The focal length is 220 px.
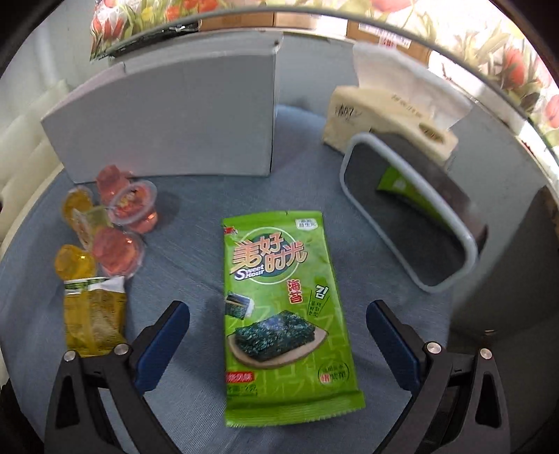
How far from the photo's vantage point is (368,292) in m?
0.144

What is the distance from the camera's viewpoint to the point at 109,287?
120mm

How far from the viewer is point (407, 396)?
0.331ft

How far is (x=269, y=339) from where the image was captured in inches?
4.27

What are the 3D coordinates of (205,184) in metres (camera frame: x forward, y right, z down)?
(0.193, -0.067, -0.055)

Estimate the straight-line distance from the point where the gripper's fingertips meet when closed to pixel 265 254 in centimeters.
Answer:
3.1

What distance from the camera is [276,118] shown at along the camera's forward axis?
26.8cm

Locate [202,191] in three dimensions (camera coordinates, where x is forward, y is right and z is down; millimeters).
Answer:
(187, -68, -46)

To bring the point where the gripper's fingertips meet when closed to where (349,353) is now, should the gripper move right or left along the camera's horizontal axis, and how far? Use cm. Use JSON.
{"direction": "right", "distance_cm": 4.0}

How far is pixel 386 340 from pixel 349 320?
51 millimetres

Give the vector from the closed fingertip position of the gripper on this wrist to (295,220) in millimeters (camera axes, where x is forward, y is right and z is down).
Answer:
(25, 13, -51)

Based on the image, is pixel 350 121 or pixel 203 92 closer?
pixel 203 92

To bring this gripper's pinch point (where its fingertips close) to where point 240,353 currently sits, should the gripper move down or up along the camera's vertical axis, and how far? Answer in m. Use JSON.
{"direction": "down", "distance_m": 0.024}

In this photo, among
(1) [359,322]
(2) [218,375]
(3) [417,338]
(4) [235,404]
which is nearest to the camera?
(3) [417,338]

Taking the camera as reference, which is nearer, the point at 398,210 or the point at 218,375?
the point at 218,375

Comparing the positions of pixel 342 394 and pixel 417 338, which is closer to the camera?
pixel 417 338

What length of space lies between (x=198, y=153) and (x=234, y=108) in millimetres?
59

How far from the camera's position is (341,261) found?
156 mm

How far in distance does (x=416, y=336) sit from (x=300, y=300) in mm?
68

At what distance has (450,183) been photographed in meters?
0.117

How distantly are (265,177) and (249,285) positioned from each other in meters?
0.114

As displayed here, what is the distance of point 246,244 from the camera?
0.470 ft

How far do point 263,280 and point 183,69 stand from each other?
0.525 ft

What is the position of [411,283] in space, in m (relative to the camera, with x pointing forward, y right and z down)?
(0.148, 0.110, 0.034)

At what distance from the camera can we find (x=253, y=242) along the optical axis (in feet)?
0.472

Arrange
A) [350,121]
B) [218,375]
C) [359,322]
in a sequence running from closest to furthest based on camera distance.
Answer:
[218,375] → [359,322] → [350,121]

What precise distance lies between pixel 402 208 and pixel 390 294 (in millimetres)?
65
